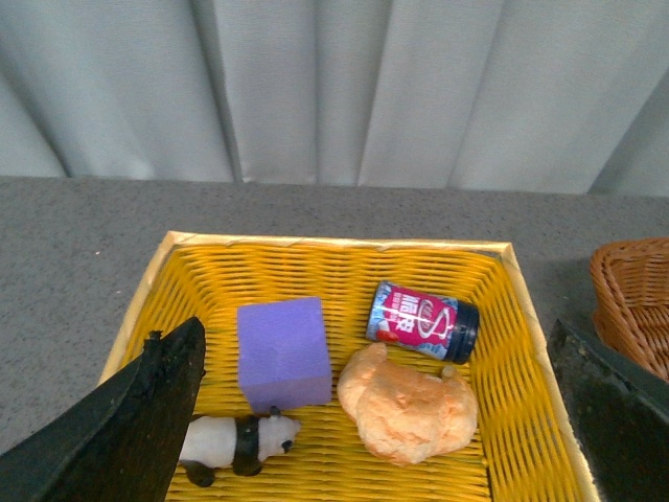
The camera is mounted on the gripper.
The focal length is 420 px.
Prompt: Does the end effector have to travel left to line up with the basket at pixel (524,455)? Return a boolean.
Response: False

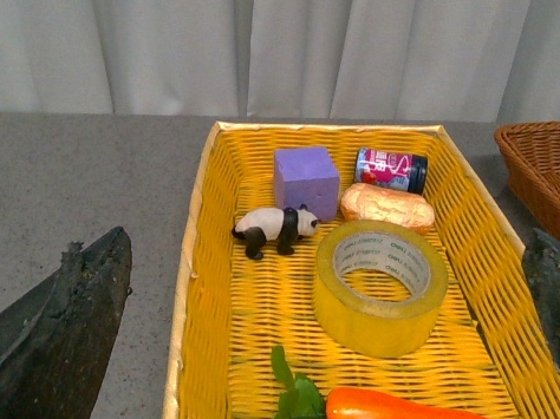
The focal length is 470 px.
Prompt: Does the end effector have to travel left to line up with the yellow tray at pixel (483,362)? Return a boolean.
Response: False

